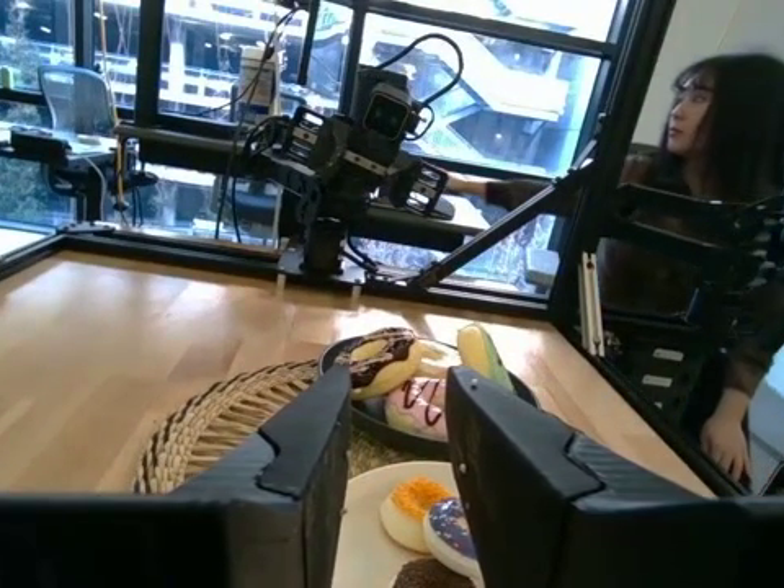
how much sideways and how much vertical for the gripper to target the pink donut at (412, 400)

Right by 3.5 cm / down by 16.2 cm

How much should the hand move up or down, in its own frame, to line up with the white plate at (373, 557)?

Down by 18.4 cm

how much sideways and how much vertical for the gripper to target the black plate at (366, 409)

Left by 0.1 cm / down by 17.1 cm

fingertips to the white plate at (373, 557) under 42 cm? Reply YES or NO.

YES

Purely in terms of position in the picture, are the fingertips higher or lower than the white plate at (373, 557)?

Higher

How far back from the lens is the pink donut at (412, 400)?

41.8 cm

